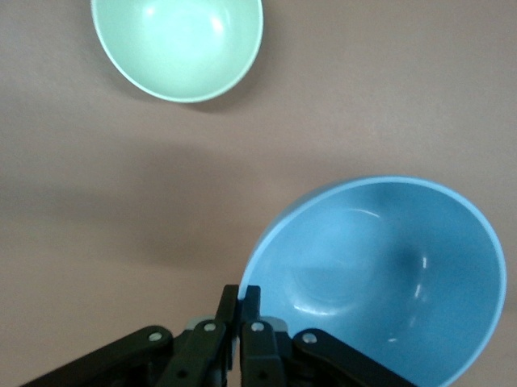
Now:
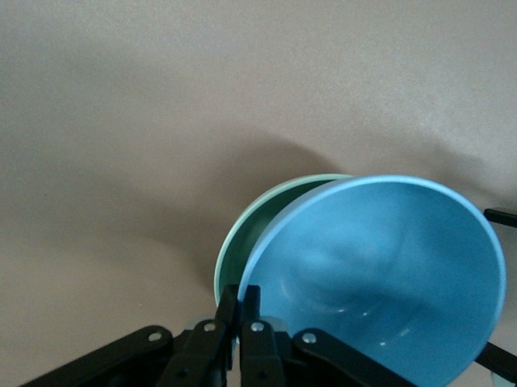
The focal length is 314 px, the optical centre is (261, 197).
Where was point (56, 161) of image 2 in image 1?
hidden
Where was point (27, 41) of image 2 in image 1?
[213, 267]
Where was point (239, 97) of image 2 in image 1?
hidden
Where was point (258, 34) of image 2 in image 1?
hidden
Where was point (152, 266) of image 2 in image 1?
hidden
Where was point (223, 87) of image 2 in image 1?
hidden
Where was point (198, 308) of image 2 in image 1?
hidden
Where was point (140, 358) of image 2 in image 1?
on the gripper
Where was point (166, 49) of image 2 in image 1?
hidden
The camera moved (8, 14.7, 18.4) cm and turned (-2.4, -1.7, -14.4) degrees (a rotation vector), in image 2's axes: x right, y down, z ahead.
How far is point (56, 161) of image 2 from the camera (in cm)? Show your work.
In image 1: hidden, so can't triangulate
Depth by eye ≈ 21.3 cm
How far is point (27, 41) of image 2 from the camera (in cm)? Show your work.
In image 1: (213, 267)
Lens distortion: small
With the camera's turn undone = (213, 267) rotated by (2.4, 1.7, 14.4) degrees = (209, 240)
Parallax in y = 240 − 41 = 199 px
Pixels from centre = 240 − 197 = 43 px
Depth = (focal length × move down − pixels from centre × move ahead) / parallax = (314 × 14.7 − 43 × 18.4) / 199 = (4615.8 − 791.2) / 199 = 3824.6 / 199 = 19.2 cm
